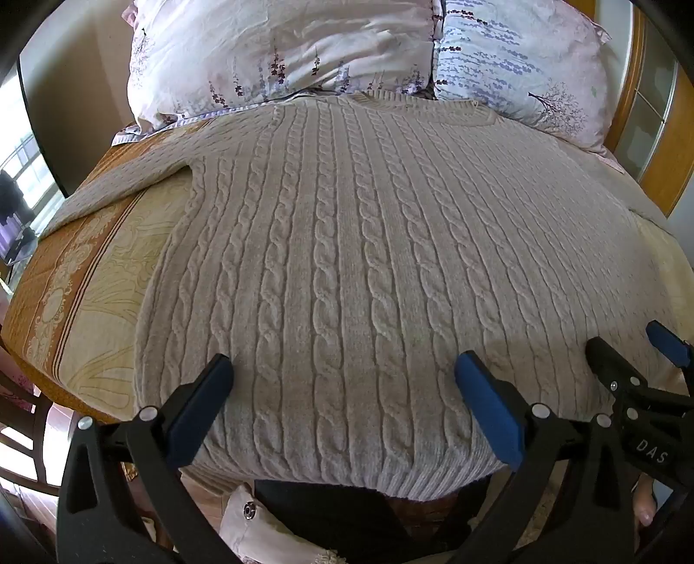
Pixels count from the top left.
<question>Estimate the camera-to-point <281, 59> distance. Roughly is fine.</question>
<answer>approximately 27cm</answer>
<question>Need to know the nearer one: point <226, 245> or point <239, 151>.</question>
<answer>point <226, 245></answer>
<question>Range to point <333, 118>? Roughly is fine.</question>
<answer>approximately 26cm</answer>
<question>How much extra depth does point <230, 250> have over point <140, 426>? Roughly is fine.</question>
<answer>approximately 9cm</answer>
